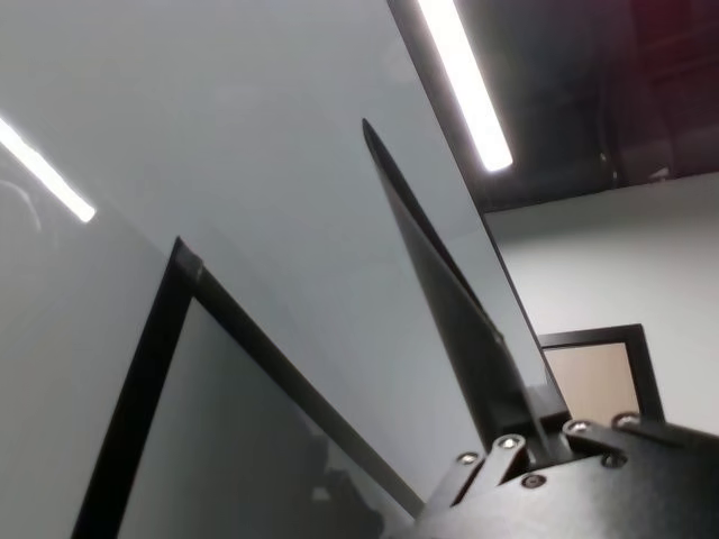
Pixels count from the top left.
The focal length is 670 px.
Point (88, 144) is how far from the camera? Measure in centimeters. About 21.7 cm from the camera.
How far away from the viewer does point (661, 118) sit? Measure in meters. Roughly 2.375 m from the viewpoint.
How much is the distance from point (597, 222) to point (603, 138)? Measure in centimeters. Just about 31.0 cm.
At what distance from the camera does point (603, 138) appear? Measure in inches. About 96.1 in from the camera.
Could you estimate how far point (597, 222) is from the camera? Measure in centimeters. Maybe 240.1 cm.
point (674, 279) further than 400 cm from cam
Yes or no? no
